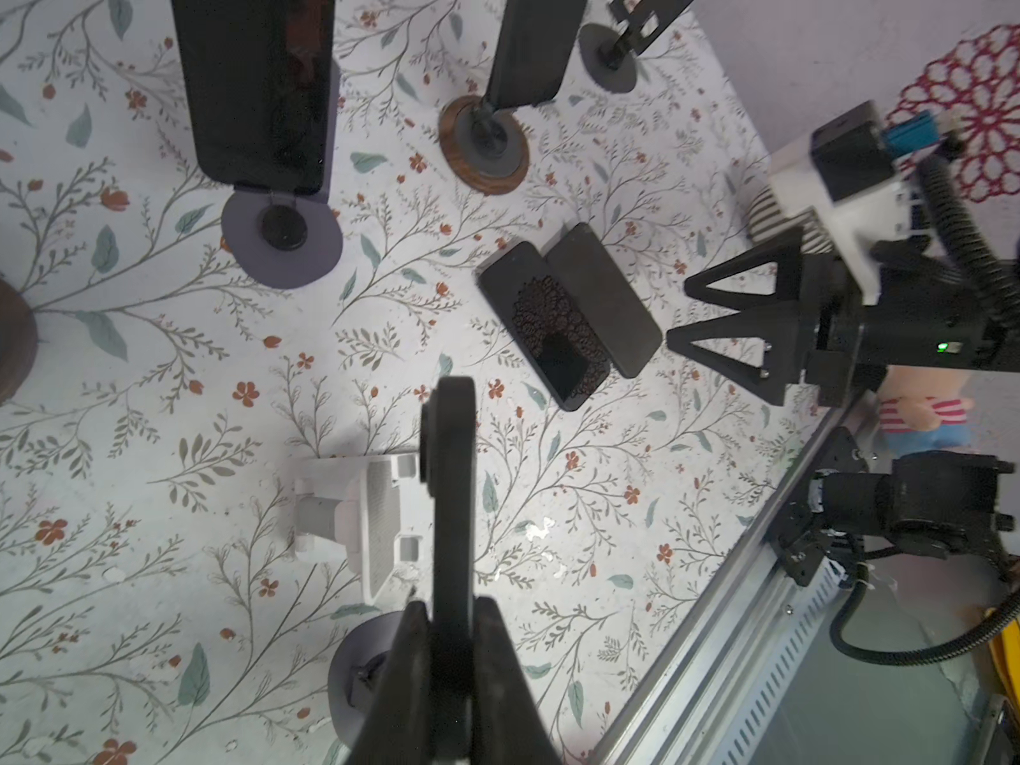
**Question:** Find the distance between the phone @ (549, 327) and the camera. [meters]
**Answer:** approx. 0.396 m

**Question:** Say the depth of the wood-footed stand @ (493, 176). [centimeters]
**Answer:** approx. 40.0 cm

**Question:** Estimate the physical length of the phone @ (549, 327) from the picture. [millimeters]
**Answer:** approx. 146 mm

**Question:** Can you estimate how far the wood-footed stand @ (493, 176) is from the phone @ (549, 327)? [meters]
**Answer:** approx. 0.142 m

